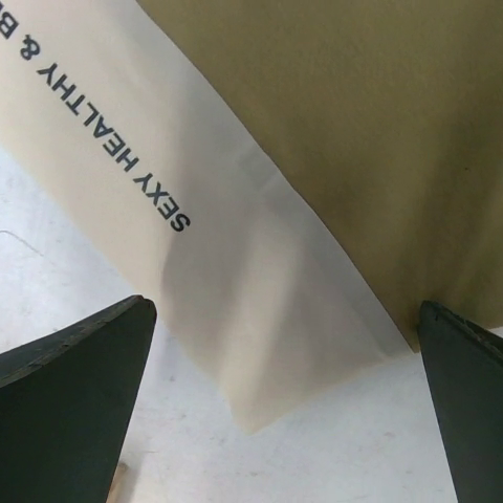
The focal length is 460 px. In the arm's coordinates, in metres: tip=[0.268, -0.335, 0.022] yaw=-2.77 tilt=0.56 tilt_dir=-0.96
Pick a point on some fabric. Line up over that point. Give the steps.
Fabric: pixel (500, 136)
Where the gripper would land: (288, 297)
Error right in the image ≈ 0.062 m
Error up in the image ≈ 0.056 m
Image right, in the arm's axes = (cos(yaw), sin(yaw)) = (cos(-2.77), sin(-2.77)) = (-0.932, -0.363)
Image up, in the arm's axes = (-sin(yaw), cos(yaw)) = (0.363, -0.932)
Move = error right × image right + error up × image up = 0.062 × (-0.932, -0.363) + 0.056 × (0.363, -0.932) = (-0.037, -0.075) m
Target = tip + move = (0.268, -0.335) + (-0.037, -0.075) = (0.231, -0.410) m
Distance to move = √((-0.037)² + (-0.075)²) = 0.084 m
Lined up to begin with (within 0.02 m)? 0.084 ≥ 0.02, so no
